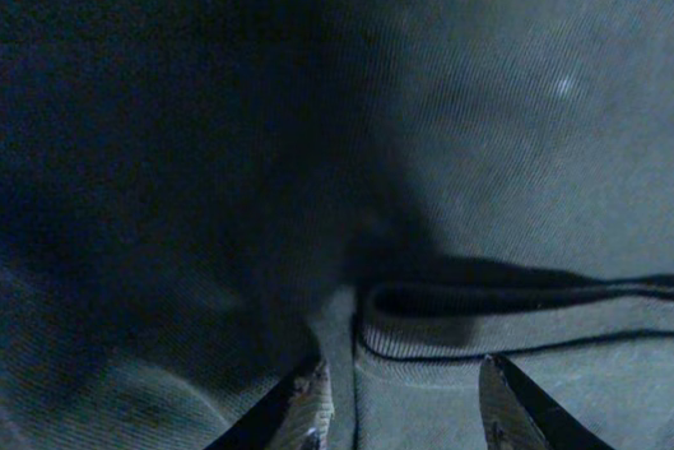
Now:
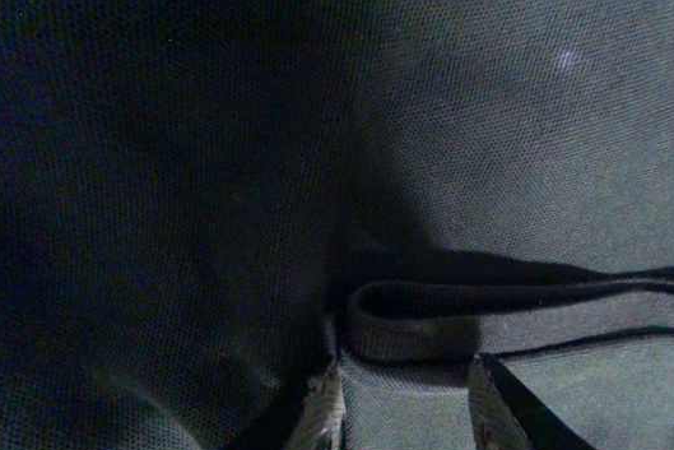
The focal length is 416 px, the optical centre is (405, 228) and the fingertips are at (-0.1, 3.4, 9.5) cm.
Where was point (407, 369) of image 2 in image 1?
[417, 364]
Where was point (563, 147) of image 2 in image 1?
[561, 165]
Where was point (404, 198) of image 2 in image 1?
[416, 208]
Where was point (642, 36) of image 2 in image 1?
[634, 66]
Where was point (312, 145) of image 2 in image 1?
[336, 162]
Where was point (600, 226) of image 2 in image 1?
[596, 236]
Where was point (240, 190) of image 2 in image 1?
[271, 201]
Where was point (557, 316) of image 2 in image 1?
[555, 318]
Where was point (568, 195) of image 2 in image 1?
[566, 208]
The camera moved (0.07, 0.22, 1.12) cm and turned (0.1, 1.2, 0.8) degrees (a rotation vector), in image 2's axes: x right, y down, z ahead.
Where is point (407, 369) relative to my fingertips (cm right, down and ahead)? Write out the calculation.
Match in image 1: (417, 364)
Lens distortion: small
Without the rotation = (417, 364) rotated by (-0.1, -1.2, -0.8) degrees = (410, 365)
Shift in y = 365 - 369 = -4 px, too small to triangulate
Depth: about 10.0 cm
Right of the camera = (x - centre x) * depth / focal length = (407 - 405) * 10.0 / 416 = 0.0 cm
Down from the camera = (y - centre y) * depth / focal length = (369 - 228) * 10.0 / 416 = 3.4 cm
From the fingertips = (right, down, depth) - fingertips = (0.0, 3.4, 10.0) - (-0.1, 3.4, 9.5) = (0.1, 0.0, 0.5) cm
Between the fingers? yes
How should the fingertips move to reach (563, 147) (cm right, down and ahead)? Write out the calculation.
Match in image 1: (561, 165)
Lens distortion: small
Without the rotation = (561, 165) rotated by (-0.1, -1.2, -0.8) degrees = (550, 164)
Shift in y = 164 - 147 = 17 px
Pixels from centre = 164 - 228 = -64 px
Depth = (focal length * move down - pixels from centre * move ahead) / shift = (416 * 0.22 - (-64) * 1.12) / 17 = (91.52 - (-71.68)) / 17 = 163.2 / 17 = 9.6 cm
Right of the camera = (x - centre x) * depth / focal length = (563 - 405) * 9.6 / 416 = 3.6 cm
Down from the camera = (y - centre y) * depth / focal length = (147 - 228) * 9.6 / 416 = -1.9 cm
From the fingertips = (right, down, depth) - fingertips = (3.6, -1.9, 9.6) - (-0.1, 3.4, 9.5) = (3.7, -5.3, 0.1) cm
Between the fingers? no
